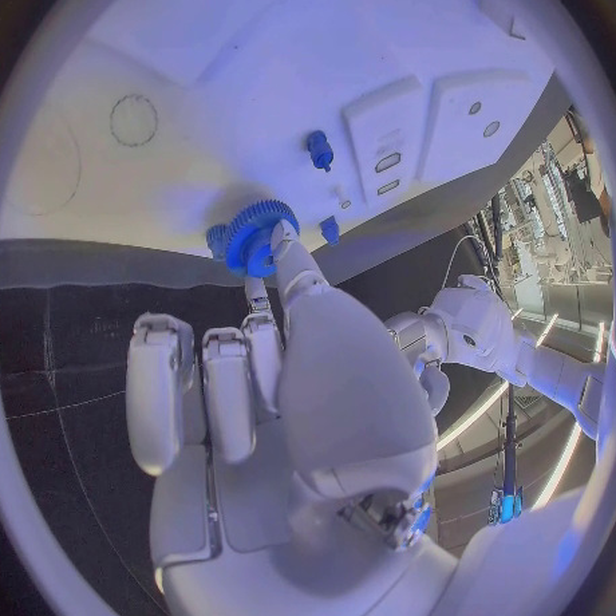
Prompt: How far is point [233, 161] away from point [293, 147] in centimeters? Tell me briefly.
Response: Roughly 3.9 centimeters.

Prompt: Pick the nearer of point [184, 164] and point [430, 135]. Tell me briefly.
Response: Point [184, 164] is nearer.

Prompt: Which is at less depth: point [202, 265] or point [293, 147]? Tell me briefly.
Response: Point [293, 147] is closer.

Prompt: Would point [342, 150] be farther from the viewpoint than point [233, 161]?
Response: yes

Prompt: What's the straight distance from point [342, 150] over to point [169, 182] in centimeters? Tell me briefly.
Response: Straight line: 11.7 centimeters.

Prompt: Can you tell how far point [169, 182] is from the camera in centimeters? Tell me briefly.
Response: Around 7.9 centimeters.

